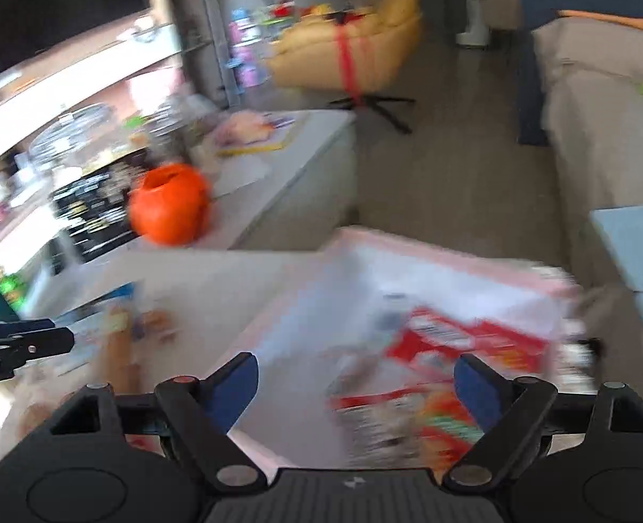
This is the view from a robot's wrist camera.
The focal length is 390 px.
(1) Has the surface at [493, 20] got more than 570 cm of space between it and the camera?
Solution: No.
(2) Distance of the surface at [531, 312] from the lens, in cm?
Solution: 27.7 cm.
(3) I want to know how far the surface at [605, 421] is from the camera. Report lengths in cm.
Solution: 6.0 cm.
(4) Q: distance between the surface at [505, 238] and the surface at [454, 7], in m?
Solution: 1.050 m.
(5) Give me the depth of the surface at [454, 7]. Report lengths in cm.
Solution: 138.8 cm.
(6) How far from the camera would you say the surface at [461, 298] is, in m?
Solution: 0.310 m.
